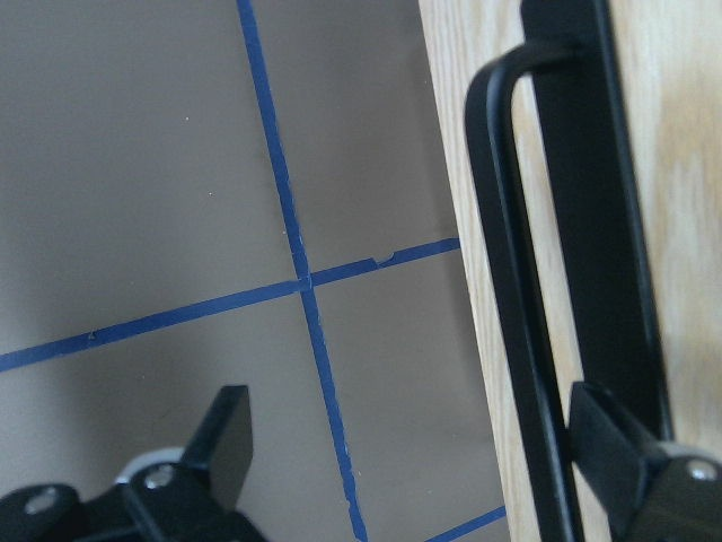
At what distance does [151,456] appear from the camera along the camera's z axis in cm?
34.5

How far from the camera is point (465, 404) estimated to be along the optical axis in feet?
1.401

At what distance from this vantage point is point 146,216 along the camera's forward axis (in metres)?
0.332

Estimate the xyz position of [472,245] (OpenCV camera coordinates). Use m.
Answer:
(0.048, -0.011, 0.248)

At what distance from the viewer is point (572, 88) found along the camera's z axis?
0.158 meters

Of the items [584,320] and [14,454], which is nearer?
[584,320]

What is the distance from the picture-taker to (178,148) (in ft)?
1.096

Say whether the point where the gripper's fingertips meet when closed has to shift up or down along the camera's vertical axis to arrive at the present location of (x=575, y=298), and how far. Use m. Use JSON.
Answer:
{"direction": "up", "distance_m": 0.029}

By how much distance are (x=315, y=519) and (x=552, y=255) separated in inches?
11.84

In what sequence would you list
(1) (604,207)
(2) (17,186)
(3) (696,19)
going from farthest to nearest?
(2) (17,186), (1) (604,207), (3) (696,19)

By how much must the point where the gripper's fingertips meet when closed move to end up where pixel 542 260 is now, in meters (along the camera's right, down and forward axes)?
(0.052, -0.042, 0.036)

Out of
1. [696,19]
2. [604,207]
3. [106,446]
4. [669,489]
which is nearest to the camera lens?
[669,489]

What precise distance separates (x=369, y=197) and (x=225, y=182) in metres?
0.101

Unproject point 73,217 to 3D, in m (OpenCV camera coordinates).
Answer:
(-0.179, -0.031, 0.319)

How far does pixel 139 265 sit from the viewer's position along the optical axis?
13.15 inches

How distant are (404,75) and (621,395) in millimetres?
281

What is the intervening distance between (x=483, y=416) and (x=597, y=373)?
272 millimetres

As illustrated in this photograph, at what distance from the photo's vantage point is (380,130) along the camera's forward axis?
37.7 cm

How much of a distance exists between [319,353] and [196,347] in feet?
0.278

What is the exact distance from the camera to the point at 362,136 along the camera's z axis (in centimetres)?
37.3

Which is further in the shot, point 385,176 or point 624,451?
point 385,176

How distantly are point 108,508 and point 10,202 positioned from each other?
0.908ft

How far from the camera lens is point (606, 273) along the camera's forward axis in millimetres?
164

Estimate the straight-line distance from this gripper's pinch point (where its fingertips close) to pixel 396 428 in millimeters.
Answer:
263

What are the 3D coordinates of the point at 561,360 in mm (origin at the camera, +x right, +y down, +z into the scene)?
(71, 34, 197)

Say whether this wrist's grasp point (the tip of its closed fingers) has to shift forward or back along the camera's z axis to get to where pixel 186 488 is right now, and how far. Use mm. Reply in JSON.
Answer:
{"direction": "back", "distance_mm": 63}

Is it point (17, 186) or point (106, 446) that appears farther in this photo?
point (106, 446)
